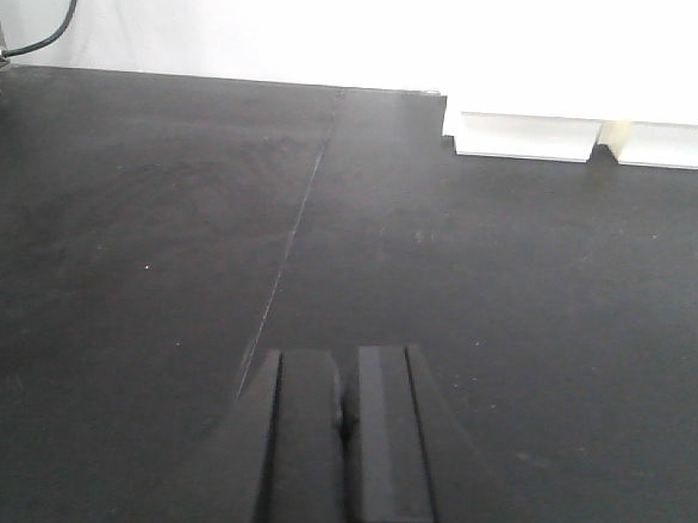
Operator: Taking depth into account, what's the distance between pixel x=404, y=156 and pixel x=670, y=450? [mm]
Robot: 362
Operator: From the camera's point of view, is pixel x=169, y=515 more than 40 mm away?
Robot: Yes.
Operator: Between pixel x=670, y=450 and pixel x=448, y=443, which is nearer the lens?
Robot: pixel x=448, y=443
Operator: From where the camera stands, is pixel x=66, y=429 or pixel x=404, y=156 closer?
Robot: pixel x=66, y=429
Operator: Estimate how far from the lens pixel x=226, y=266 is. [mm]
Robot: 410
